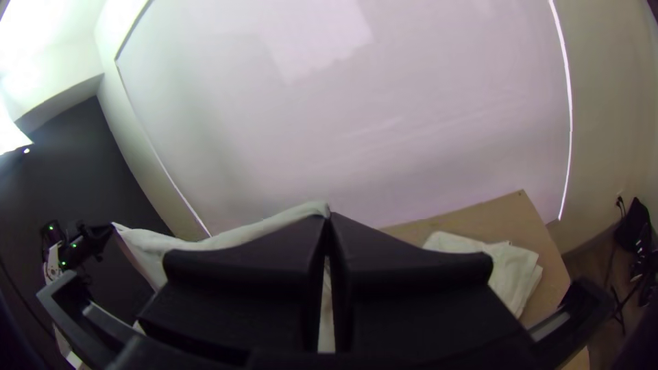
Q1. Has the point at (x=302, y=105) got more than 2000 mm of space between it and the camera? (yes/no)
A1. no

Q2. What is the distance between the camera and the point at (x=236, y=81)? I need it in mm. Tell me briefly.
A2. 754 mm or so.

Q3. Can you tell how far the point at (x=528, y=134) is from the camera? I need it in mm. Tell me briefly.
A3. Maybe 565 mm.

